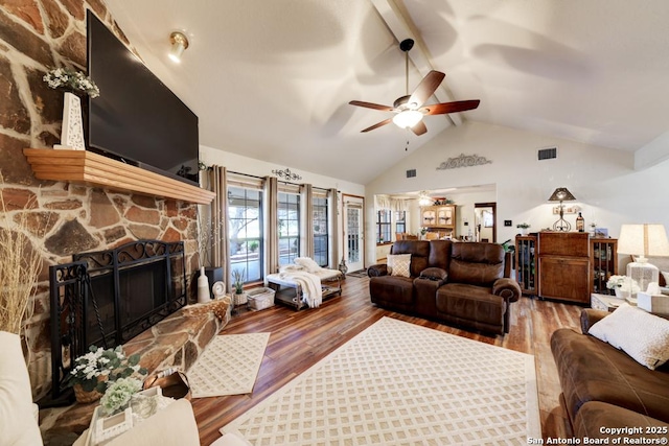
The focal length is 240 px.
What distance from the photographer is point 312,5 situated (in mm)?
2193

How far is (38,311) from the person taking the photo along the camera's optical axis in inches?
59.6

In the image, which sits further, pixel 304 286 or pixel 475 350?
pixel 304 286

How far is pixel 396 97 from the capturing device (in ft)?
12.8

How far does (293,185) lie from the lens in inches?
201

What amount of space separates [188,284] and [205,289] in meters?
0.25

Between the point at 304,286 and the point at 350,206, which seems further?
the point at 350,206

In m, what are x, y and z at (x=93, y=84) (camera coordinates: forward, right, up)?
(1.63, -1.64, 0.95)

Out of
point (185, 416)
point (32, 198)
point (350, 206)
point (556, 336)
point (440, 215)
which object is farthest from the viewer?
point (440, 215)

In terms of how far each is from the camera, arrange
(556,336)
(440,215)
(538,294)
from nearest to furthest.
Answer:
1. (556,336)
2. (538,294)
3. (440,215)

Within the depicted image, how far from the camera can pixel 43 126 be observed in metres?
1.60

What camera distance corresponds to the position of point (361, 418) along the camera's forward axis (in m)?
1.74

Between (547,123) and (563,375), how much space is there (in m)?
4.11

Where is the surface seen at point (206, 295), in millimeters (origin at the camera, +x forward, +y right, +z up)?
(3186, -1705, -961)

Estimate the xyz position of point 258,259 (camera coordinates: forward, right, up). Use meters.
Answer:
(4.62, -1.47, -0.71)

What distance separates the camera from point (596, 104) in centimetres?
298

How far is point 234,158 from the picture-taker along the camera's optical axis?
4047mm

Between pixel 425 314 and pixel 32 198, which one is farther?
pixel 425 314

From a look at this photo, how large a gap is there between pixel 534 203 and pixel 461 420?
15.1 ft

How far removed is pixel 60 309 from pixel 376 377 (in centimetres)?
241

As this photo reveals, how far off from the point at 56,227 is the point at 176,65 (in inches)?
75.3

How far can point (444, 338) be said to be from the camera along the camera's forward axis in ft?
9.32

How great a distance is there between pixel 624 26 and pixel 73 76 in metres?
3.93
